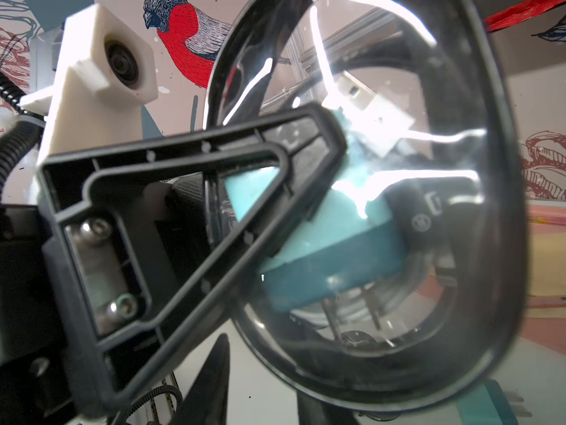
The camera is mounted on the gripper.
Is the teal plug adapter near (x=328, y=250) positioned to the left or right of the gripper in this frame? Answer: Right
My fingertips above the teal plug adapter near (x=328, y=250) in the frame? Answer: No
